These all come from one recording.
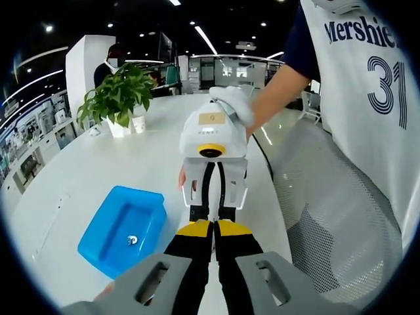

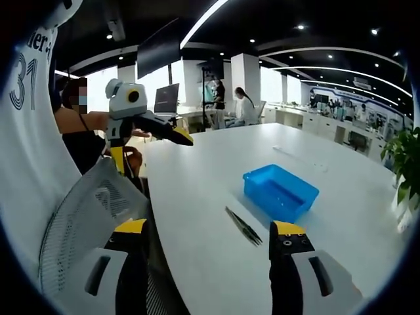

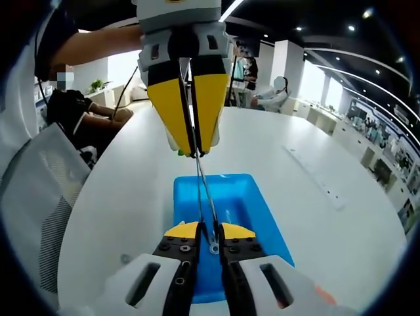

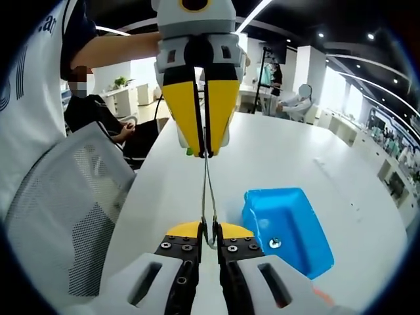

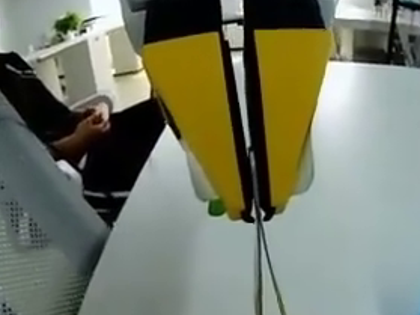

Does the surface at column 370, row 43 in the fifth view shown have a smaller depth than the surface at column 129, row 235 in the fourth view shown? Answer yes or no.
No.
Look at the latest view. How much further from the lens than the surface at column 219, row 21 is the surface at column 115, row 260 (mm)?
148 millimetres.
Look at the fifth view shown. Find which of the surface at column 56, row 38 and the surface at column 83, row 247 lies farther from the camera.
The surface at column 56, row 38.
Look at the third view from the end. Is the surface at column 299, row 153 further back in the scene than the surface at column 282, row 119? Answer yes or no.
No.
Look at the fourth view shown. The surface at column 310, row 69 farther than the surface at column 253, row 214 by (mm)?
2375 millimetres.
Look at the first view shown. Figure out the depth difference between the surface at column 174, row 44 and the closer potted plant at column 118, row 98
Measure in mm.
1009 millimetres.
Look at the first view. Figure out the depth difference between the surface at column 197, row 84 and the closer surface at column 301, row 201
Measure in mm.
4937 millimetres.
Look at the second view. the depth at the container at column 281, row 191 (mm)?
340 millimetres.
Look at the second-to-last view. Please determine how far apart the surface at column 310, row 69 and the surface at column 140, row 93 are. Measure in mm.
4955 millimetres.
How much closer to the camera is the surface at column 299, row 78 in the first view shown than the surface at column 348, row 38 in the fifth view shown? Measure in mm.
2298 millimetres.
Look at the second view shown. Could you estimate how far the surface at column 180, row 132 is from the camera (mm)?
252 millimetres.
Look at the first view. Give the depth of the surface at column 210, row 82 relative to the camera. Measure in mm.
5097 millimetres.
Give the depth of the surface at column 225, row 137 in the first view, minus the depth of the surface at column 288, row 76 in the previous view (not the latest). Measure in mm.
-3141 millimetres.
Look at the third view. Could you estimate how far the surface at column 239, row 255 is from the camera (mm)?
62 millimetres.
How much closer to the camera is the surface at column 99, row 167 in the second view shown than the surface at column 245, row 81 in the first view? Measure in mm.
4678 millimetres.
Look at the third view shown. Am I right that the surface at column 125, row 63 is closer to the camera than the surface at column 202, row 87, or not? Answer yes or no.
No.
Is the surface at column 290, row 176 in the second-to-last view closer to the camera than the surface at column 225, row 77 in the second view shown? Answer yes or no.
Yes.
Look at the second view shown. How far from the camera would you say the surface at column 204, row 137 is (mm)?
823 millimetres.
